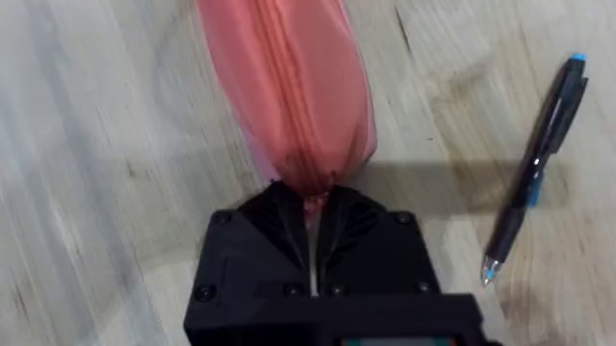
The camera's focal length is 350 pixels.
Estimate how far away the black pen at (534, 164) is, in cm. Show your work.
True span ≈ 14.9 cm
Edge pixels: (484, 283), (582, 54)
Apparent span = √((582 - 484)² + (283 - 54)²) = 249 px
Depth = focal length · true span / apparent span = 350 · 14.9 / 249 = 20.9 cm
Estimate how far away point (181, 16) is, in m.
0.243
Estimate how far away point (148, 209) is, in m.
0.254
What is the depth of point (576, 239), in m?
0.216
